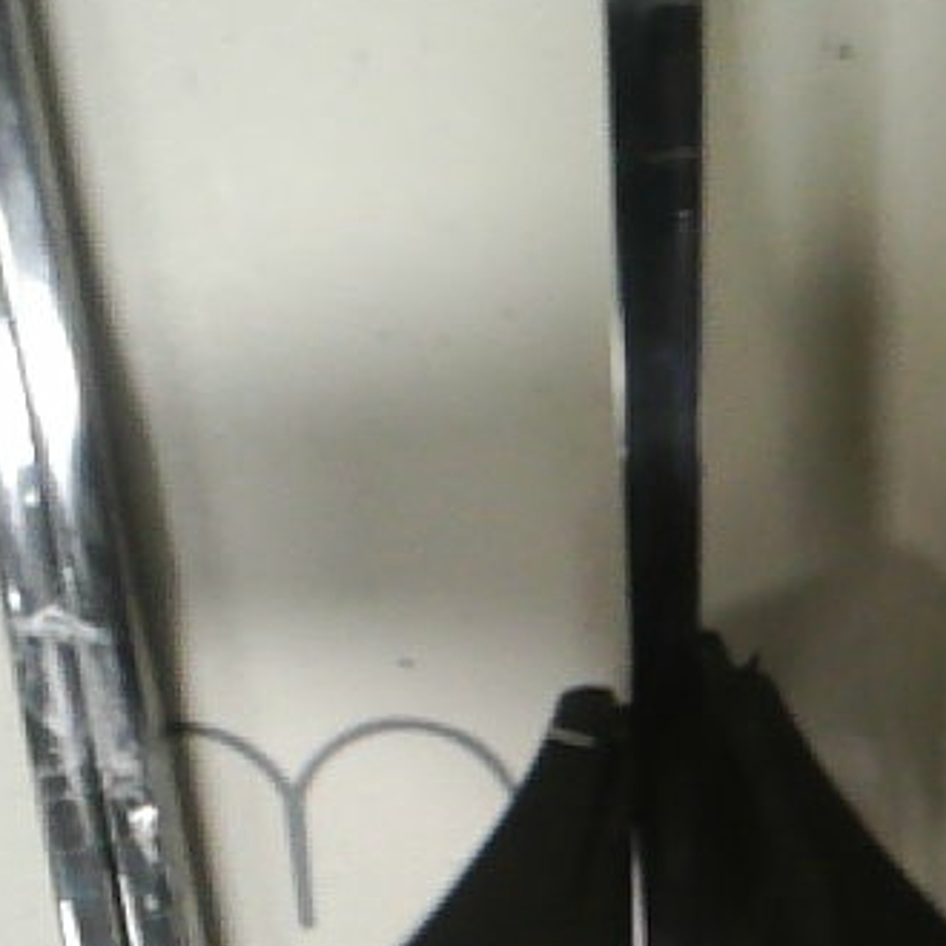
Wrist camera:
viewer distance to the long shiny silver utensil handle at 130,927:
5.5 in.
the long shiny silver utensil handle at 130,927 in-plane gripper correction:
Left 2.1 in, down 1.0 in.
